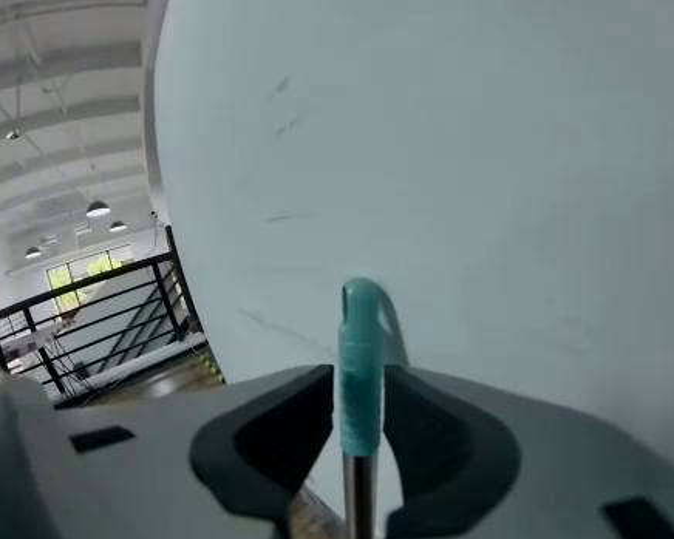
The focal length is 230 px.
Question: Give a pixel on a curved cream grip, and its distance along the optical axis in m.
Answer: no curved cream grip visible

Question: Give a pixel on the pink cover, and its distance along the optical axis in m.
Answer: not found

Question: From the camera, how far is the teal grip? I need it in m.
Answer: 0.122

